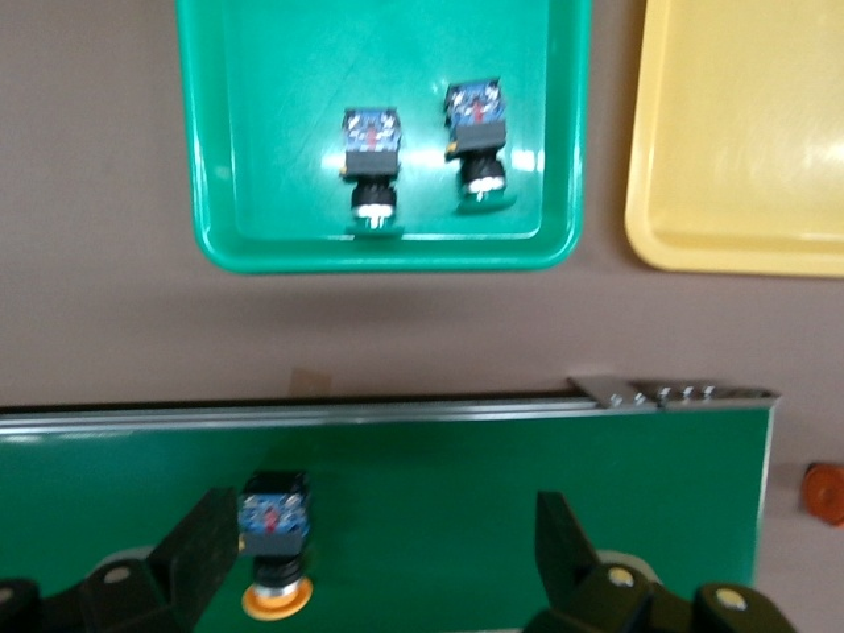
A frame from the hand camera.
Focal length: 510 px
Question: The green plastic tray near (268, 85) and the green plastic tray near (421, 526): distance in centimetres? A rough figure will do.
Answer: about 30 centimeters

